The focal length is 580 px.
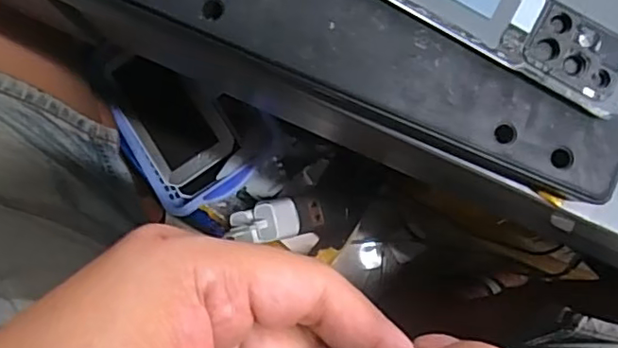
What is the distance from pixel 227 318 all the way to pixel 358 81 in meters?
0.08

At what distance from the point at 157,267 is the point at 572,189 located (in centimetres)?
13.0

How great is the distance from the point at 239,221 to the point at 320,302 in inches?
19.52

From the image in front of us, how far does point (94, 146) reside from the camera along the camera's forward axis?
44.7 centimetres

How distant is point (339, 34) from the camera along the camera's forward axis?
7.14 inches

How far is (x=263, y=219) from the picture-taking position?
2.117 ft

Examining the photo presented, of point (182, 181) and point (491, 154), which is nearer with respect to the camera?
point (491, 154)

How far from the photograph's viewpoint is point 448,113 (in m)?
0.18

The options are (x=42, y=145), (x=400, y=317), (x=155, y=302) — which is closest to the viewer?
(x=155, y=302)

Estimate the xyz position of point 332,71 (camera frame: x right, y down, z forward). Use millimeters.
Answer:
(7, -32, 182)

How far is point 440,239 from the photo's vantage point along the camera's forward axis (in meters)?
0.89

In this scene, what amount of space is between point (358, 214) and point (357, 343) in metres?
0.50

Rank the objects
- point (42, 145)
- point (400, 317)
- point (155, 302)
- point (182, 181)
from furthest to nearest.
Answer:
point (400, 317) > point (182, 181) > point (42, 145) > point (155, 302)

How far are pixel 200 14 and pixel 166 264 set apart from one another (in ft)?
0.26

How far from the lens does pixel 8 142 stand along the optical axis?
38.8 cm

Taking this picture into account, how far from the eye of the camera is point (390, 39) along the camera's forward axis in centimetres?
18.2

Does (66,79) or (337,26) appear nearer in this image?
(337,26)

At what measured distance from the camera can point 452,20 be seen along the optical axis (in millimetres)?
181

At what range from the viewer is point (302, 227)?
67.1 centimetres

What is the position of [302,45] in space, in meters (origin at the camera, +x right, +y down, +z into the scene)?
(-0.002, -0.040, 0.180)

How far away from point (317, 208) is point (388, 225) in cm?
27.5

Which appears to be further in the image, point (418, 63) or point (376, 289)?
point (376, 289)

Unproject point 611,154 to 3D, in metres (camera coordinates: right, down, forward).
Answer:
(0.097, -0.006, 0.184)
